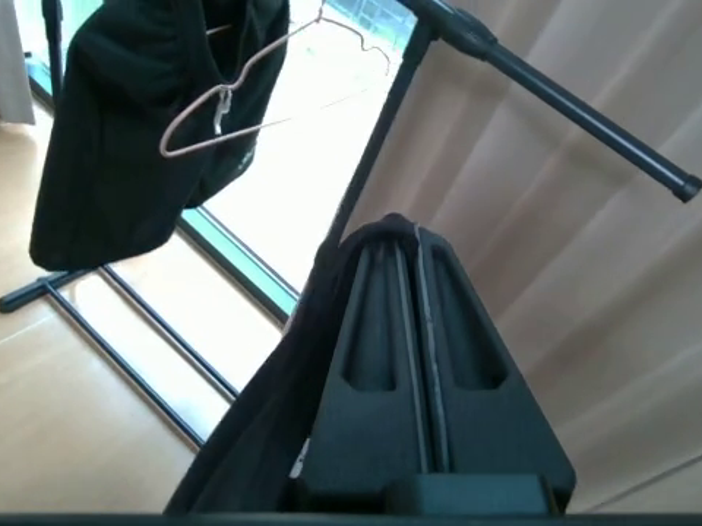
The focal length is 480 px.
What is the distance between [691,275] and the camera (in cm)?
62.3

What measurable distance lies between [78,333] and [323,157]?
0.850 meters

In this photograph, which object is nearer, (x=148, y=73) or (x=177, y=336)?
(x=148, y=73)

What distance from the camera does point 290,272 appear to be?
156.7 cm

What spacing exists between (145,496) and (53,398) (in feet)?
1.143

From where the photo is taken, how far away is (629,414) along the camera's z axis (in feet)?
2.357

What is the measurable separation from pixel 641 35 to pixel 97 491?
1.385 m

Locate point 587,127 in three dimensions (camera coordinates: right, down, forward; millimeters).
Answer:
(224, -128, 437)

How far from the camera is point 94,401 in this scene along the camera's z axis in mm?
1254

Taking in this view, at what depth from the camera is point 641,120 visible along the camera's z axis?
1.902ft

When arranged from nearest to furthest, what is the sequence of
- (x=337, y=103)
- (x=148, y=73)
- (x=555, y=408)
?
(x=148, y=73), (x=555, y=408), (x=337, y=103)

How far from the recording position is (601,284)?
2.293 feet

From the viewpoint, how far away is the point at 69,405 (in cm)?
122.8

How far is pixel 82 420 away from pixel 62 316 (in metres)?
0.321

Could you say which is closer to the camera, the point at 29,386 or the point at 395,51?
the point at 395,51

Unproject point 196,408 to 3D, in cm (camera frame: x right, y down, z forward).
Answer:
(-42.8, 40.6, 133.0)

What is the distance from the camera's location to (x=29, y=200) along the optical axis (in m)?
1.558

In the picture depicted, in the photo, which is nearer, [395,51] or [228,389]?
[395,51]

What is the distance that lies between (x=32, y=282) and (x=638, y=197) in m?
1.504

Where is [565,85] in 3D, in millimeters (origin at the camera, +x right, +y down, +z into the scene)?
(287, -238, 618)

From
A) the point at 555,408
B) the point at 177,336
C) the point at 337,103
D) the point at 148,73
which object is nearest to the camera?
the point at 148,73

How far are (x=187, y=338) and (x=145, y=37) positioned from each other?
39.99 inches

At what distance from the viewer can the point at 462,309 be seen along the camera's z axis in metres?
0.091
